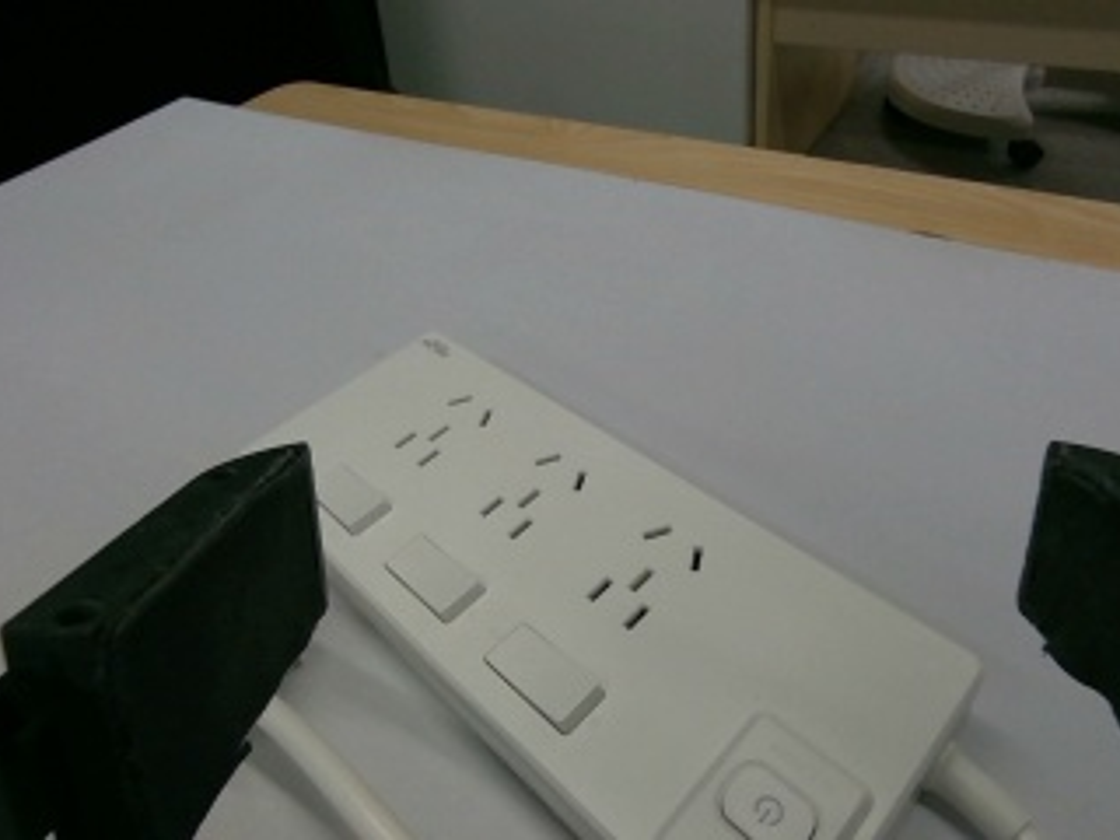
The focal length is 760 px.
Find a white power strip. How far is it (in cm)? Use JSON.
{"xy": [712, 698], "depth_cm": 17.2}
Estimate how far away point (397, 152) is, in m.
0.470
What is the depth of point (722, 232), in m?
0.362
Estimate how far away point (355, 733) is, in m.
0.201
